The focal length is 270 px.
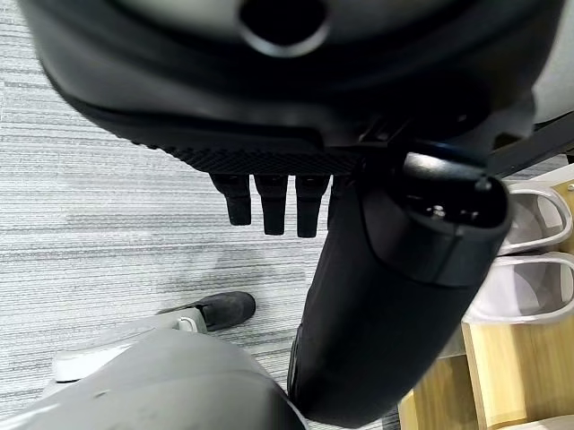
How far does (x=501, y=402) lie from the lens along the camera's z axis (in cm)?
31.3

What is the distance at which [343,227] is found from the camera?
56mm

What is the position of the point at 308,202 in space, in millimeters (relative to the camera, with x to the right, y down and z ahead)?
(4, -12, 151)

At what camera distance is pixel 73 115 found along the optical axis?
493 millimetres

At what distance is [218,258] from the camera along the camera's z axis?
519 millimetres

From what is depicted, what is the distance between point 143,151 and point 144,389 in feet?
1.729

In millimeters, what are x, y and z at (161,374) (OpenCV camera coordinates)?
(-51, 55, 100)

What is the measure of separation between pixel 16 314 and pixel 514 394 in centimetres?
71.6

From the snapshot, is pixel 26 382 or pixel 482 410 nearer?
pixel 482 410

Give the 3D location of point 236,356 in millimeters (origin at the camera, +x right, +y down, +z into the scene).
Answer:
(-35, 72, 149)

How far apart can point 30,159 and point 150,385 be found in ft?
1.911

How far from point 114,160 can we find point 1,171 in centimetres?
17.3

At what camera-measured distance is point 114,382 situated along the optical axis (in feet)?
0.324

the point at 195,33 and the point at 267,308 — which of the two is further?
the point at 267,308

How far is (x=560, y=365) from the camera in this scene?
33.4 cm

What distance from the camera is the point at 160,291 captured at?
1.599ft

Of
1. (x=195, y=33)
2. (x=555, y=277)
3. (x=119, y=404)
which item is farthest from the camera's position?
(x=555, y=277)

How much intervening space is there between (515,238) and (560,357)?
0.564 ft

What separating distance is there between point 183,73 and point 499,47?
0.049m

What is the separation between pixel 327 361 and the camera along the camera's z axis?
0.067 meters

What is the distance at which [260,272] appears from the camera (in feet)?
1.758

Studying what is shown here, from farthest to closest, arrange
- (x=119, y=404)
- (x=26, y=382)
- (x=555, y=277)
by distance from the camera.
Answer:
(x=26, y=382), (x=555, y=277), (x=119, y=404)
